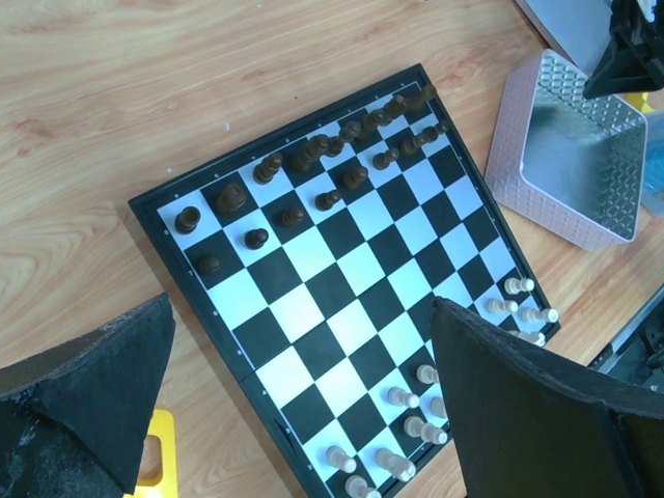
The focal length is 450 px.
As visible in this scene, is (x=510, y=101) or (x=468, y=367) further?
(x=510, y=101)

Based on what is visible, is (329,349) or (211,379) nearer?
(211,379)

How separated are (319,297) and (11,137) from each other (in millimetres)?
259

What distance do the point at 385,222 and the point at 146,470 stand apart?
10.91 inches

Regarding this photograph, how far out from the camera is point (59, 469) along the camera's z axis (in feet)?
0.251

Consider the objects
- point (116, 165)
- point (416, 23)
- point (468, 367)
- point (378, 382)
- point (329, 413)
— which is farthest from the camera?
point (416, 23)

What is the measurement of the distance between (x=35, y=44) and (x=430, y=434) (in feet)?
1.412

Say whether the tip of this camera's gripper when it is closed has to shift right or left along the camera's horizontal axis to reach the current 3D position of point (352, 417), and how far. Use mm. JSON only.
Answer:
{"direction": "right", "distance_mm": 26}

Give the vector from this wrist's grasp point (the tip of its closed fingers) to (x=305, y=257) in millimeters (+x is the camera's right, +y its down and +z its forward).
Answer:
(-12, -11, 224)

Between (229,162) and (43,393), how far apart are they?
0.302 m

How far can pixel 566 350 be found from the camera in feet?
1.709

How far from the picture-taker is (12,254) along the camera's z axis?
0.982 feet

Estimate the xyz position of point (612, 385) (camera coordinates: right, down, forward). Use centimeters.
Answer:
(5.1, 2.5, 8.4)

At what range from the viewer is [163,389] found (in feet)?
1.082

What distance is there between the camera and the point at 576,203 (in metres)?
0.543

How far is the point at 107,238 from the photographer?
0.328 meters

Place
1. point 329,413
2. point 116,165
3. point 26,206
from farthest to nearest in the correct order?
point 329,413
point 116,165
point 26,206

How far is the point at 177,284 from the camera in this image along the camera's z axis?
1.074 ft

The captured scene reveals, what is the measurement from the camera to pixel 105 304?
0.321 metres

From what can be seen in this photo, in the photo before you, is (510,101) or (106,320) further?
(510,101)

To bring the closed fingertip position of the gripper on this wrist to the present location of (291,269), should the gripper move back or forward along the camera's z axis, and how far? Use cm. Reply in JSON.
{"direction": "forward", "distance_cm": 21.7}

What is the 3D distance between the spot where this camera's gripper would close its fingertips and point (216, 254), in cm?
20.8

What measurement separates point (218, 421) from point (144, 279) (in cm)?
12.5

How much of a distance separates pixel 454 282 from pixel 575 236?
7.22 inches

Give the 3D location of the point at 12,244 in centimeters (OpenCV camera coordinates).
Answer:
(-22.4, -0.3, 30.0)

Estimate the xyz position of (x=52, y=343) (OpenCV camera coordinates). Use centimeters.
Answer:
(-19.7, 6.7, 30.3)

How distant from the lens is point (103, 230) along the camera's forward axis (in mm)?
327
